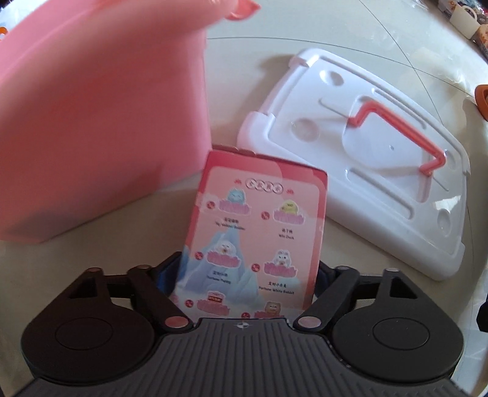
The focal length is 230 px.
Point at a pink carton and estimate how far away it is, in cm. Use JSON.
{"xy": [251, 256], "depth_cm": 10.1}
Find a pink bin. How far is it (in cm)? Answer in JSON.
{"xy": [104, 117], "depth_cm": 7.9}
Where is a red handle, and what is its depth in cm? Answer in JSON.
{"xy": [371, 106], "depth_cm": 15.8}
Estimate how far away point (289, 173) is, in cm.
11.8
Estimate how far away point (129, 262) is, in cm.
17.0
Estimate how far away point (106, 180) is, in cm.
12.9
